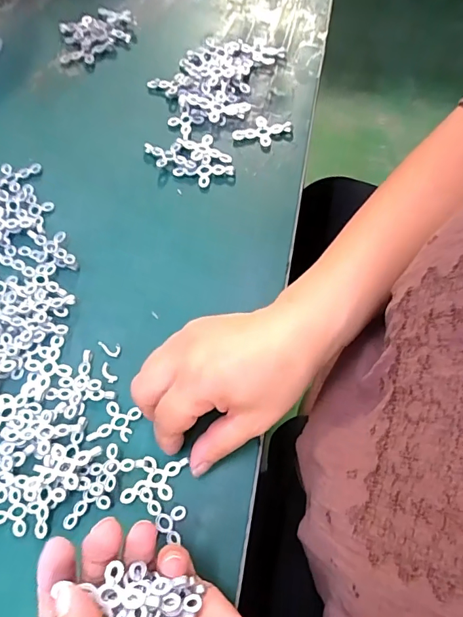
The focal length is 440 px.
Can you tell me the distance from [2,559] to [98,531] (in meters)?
0.113

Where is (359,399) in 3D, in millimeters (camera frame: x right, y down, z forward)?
(80, 60, 259)

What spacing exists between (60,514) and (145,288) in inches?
6.60

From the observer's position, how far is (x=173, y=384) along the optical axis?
0.239m

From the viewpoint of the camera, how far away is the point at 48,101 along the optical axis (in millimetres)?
443

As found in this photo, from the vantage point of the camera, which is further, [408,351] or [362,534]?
[408,351]

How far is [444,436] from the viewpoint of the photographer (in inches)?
6.70

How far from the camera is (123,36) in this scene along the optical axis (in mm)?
466

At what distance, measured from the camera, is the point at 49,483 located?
268 mm

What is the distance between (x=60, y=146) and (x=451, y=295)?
34.9 cm

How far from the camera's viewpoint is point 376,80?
5.147ft

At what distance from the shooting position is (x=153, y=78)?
0.440m

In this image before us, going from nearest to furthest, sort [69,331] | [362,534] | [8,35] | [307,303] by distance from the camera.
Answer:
[362,534] → [307,303] → [69,331] → [8,35]

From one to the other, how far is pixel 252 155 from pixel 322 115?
3.456 feet

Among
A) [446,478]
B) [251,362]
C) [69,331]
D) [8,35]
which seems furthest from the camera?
[8,35]

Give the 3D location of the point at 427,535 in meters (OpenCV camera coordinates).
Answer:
(0.078, 0.091, 0.154)

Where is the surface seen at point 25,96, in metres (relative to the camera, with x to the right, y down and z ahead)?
(-0.179, -0.176, 0.447)

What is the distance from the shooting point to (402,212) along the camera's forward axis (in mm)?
281

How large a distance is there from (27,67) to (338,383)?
0.404m

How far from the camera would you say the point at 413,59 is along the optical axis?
4.919 feet

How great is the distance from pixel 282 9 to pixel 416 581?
0.496m

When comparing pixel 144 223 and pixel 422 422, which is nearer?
pixel 422 422

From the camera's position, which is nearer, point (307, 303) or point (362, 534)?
point (362, 534)
